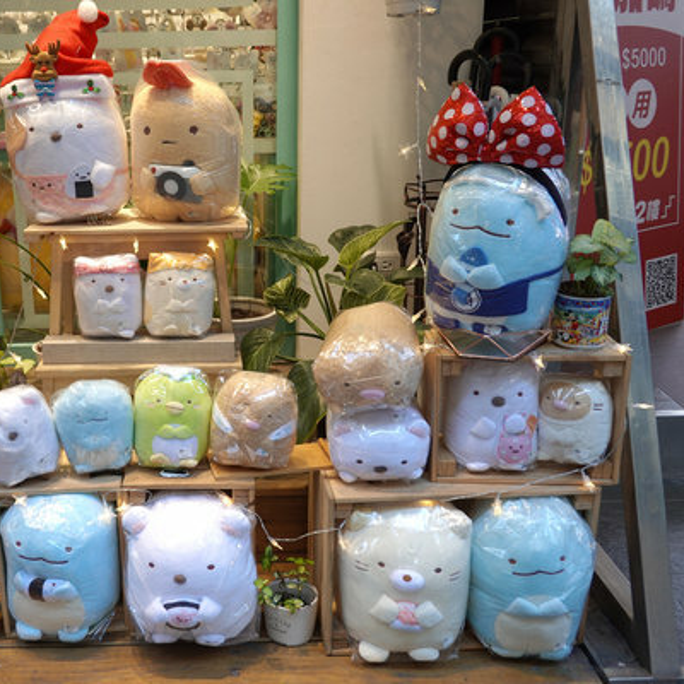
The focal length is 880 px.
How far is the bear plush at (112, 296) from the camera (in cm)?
184.6
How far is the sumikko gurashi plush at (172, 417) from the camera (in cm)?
175.7
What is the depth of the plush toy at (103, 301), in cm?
184.6
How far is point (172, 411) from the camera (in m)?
1.699
